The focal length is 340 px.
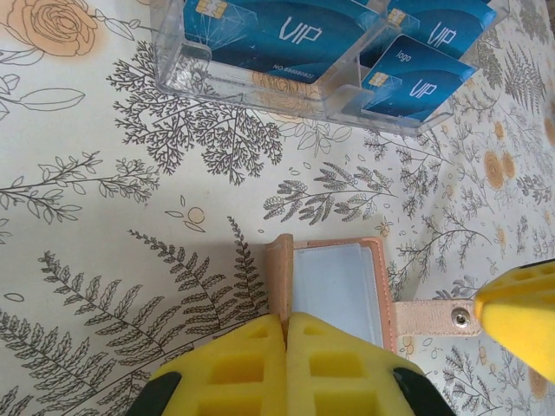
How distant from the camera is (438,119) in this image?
28.2 cm

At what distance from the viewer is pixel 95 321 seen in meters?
0.119

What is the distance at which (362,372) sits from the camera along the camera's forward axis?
0.218 feet

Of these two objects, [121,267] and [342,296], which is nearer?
[121,267]

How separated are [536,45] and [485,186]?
33.5 centimetres

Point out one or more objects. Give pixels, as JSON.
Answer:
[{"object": "clear card tray", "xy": [261, 87]}]

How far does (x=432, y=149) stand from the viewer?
0.894ft

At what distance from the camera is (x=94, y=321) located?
0.119 m

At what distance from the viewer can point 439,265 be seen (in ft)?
0.826

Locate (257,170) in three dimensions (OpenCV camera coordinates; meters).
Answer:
(-0.012, -0.019, 0.170)

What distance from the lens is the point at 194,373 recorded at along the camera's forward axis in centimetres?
6.4

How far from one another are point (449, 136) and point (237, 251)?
23.2 centimetres

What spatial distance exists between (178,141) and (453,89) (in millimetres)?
191

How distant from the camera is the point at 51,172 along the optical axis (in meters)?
0.119

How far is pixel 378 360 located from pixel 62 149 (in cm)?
12.4

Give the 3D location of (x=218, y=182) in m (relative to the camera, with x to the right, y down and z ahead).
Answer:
(-0.028, -0.012, 0.157)

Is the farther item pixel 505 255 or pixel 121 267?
pixel 505 255

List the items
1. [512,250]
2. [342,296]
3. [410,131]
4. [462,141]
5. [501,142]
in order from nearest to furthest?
[342,296] → [410,131] → [462,141] → [512,250] → [501,142]
